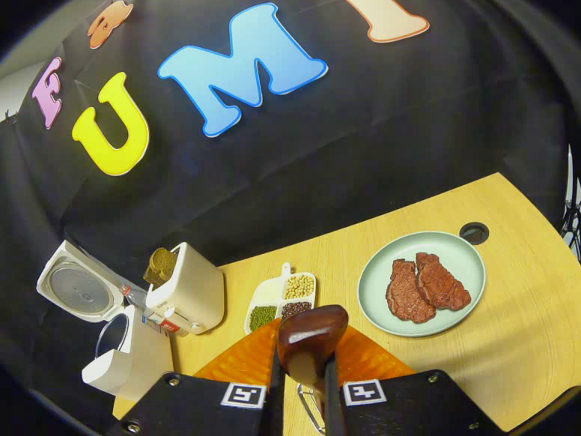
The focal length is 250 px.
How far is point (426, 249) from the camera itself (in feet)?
1.18

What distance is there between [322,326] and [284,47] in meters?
0.57

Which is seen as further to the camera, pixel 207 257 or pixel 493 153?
pixel 207 257

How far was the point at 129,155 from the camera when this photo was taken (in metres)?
0.58

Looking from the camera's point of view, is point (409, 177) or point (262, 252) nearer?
point (409, 177)

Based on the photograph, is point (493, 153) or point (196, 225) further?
point (196, 225)

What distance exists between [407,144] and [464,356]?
1.620 ft

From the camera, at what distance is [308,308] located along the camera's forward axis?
405 millimetres

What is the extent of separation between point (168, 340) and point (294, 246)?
448 mm

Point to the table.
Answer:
[539, 319]

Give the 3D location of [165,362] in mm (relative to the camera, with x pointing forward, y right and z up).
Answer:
(409, -298, -382)

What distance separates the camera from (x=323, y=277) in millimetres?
464

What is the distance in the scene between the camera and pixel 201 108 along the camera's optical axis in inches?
20.25

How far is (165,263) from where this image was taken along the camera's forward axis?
0.51 m

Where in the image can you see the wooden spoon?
(311, 338)

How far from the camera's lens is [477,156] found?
1.479 ft

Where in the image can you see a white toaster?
(189,289)

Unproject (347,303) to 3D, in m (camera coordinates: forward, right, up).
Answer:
(0.382, 0.097, -0.167)

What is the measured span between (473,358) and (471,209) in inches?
12.34

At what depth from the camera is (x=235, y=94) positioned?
49.0cm
